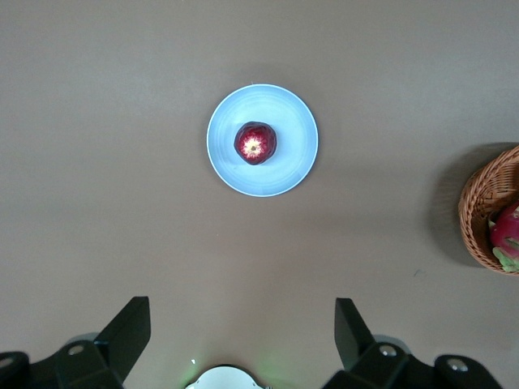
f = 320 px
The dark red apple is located 37 cm from the end effector's fingertips.
